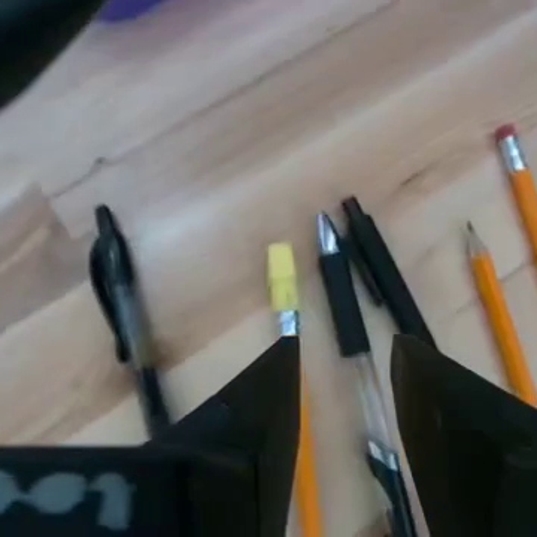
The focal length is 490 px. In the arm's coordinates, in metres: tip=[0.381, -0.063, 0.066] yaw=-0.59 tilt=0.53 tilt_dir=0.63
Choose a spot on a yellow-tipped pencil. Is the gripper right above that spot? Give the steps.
Yellow-tipped pencil: pixel (284, 281)
Where the gripper would land: (299, 352)
Offset right in the picture ≈ -0.007 m
Offset up in the picture ≈ 0.025 m
Picture right, in the arm's axes = (cos(yaw), sin(yaw)) = (cos(-0.59), sin(-0.59)) = (0.831, -0.556)
Picture up, in the arm's axes = (-sin(yaw), cos(yaw)) = (0.556, 0.831)
Move = offset right · picture right + offset up · picture up = -0.007 · (0.831, -0.556) + 0.025 · (0.556, 0.831) = (0.008, 0.025) m
Target = tip + move = (0.381, -0.063) + (0.008, 0.025) = (0.389, -0.038) m
Distance to move = √(0.008² + 0.025²) = 0.026 m
Lined up (within 0.02 m)? 0.026 ≥ 0.02, so no
